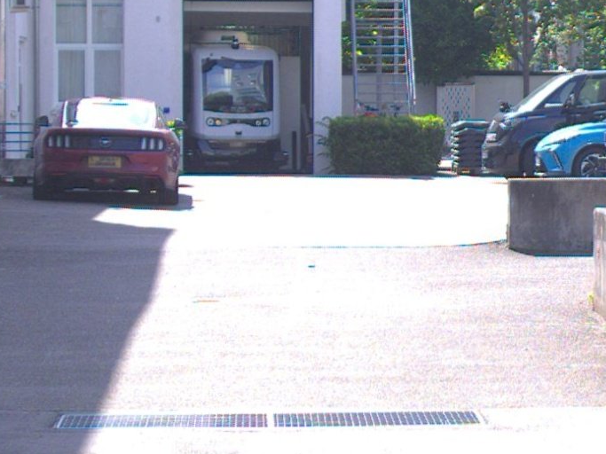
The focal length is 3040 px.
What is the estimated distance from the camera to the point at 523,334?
62.1 ft

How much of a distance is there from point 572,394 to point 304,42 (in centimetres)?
5211

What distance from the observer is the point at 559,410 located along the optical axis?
1517 centimetres

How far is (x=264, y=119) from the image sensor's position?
2294 inches

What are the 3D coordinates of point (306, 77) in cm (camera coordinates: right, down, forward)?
(7, -285, 5854)

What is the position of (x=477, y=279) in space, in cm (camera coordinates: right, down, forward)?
(138, 41, 2399)

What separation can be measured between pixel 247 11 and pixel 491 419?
47.6 metres

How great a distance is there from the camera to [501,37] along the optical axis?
67637mm

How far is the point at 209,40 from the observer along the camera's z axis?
56674mm

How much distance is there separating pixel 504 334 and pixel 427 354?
4.05 ft

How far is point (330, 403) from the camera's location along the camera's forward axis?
50.8ft

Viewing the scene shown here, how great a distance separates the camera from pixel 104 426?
48.3 feet

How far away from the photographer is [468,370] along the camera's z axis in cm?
1716

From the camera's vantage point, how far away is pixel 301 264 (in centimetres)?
2592

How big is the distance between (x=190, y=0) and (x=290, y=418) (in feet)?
137

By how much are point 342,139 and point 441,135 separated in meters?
2.63

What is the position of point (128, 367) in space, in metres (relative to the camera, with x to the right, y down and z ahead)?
(-0.99, 0.79, 17.32)
